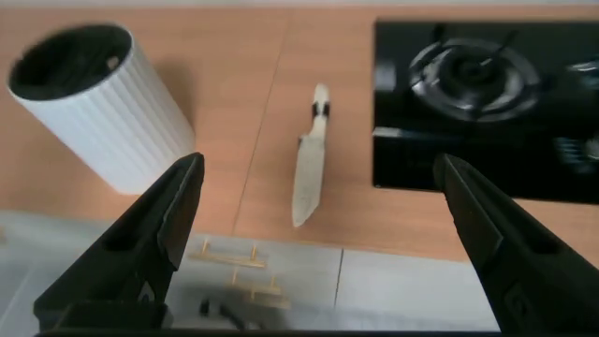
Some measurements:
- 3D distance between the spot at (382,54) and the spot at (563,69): 12.1 inches
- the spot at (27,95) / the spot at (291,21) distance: 19.6 inches
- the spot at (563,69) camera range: 20.6 inches
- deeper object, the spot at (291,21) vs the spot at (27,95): the spot at (291,21)
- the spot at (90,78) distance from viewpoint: 13.1 inches
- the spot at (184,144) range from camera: 18.8 inches
